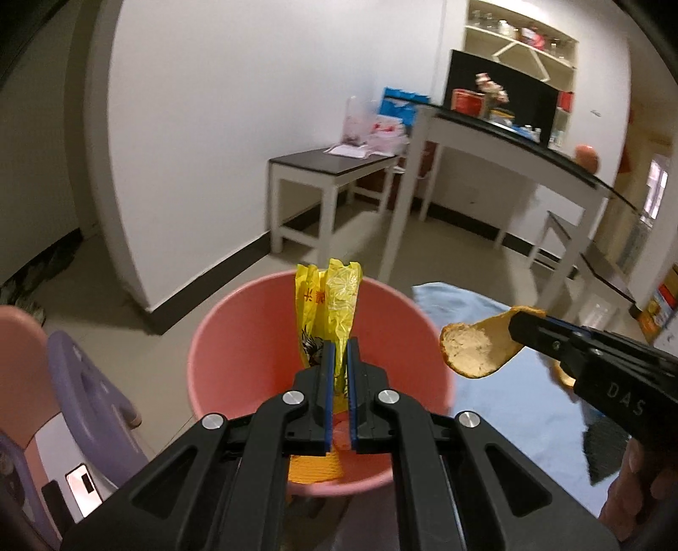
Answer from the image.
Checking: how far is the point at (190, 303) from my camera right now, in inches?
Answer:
Somewhere near 32.6 inches.
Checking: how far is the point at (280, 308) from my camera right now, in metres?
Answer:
I'd estimate 0.288 metres.
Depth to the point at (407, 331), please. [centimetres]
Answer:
Maybe 25.8 centimetres.
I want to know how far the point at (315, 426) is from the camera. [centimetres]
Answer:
It's roughly 6.7 centimetres from the lens.
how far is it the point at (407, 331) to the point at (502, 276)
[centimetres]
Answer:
About 142.3 centimetres apart.
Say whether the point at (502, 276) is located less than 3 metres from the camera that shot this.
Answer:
yes
